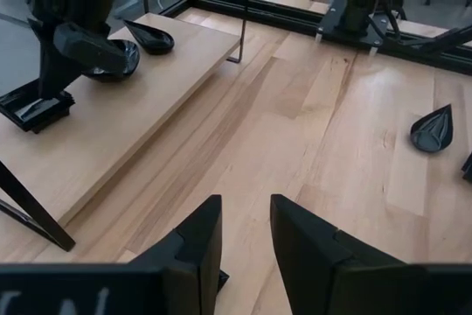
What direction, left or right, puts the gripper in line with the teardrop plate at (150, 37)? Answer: left
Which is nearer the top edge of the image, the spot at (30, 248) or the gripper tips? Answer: the gripper tips
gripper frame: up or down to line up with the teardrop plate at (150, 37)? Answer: up
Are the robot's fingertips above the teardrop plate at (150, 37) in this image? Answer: no
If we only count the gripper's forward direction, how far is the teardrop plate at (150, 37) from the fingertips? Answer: ~14.6 inches
